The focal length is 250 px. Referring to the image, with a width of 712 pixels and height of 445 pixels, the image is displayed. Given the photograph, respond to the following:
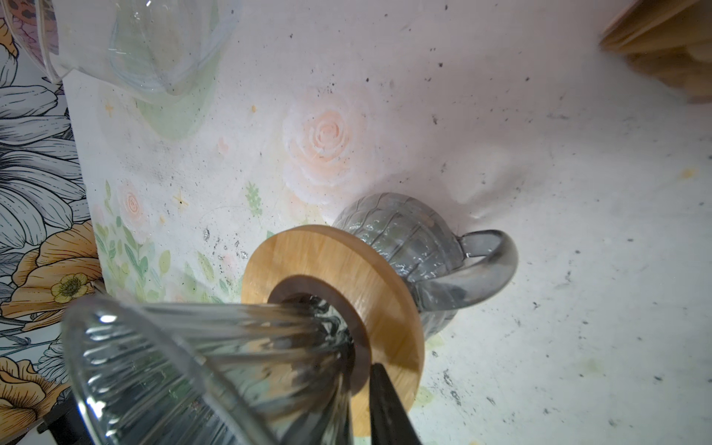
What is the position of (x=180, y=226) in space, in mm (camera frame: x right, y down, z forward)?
(-240, -12, 354)

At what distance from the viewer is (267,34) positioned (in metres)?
0.218

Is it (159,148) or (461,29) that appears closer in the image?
(461,29)

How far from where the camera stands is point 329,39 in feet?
0.634

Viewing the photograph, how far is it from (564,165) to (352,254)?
0.462 feet

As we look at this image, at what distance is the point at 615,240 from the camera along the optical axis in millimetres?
143

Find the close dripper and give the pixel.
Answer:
[184,370]

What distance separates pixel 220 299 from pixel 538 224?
36.6 cm

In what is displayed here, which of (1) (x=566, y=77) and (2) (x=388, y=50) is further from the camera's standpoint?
(2) (x=388, y=50)

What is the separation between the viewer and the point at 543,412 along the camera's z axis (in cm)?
18.3

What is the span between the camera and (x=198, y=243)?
34.1cm

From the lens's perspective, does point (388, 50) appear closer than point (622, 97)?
No

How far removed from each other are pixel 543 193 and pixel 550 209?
0.010 meters

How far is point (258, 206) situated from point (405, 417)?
9.70 inches

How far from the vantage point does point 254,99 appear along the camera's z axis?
241 mm

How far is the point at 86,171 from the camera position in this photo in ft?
1.509

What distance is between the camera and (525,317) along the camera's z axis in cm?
17.4

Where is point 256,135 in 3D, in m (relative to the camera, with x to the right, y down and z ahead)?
(-0.093, -0.094, 0.249)
